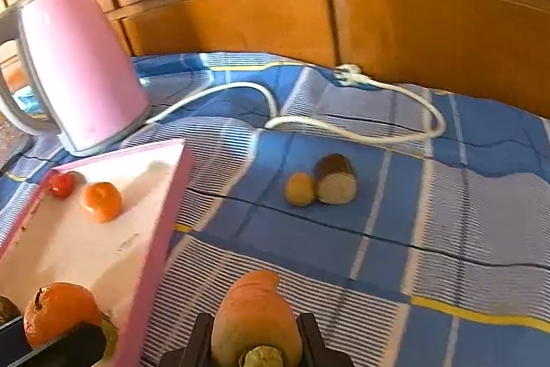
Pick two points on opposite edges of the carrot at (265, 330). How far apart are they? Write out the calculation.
Actual span ≈ 2.8 cm
Edge pixels: (211, 355), (296, 317)
Span in the image = sqrt((296 - 211)^2 + (355 - 317)^2) = 93 px
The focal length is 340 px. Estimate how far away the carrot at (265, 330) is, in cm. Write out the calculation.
Depth = focal length * actual span / span in the image = 340 * 2.8 / 93 = 10.2 cm
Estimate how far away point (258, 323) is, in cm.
9.8
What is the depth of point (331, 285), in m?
0.227
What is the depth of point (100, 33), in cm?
34.5
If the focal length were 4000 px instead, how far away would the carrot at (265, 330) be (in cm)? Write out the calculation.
Depth = focal length * actual span / span in the image = 4000 * 2.8 / 93 = 120.4 cm
